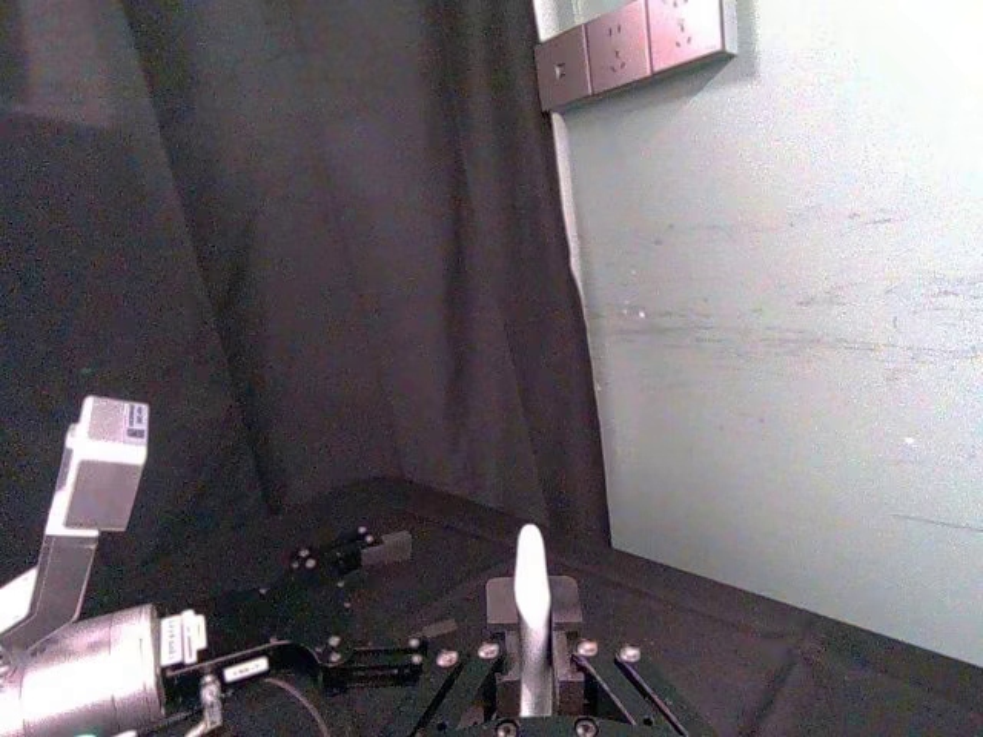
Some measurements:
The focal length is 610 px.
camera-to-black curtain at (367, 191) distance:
30.9 inches
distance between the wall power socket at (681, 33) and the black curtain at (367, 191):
16.3 inches
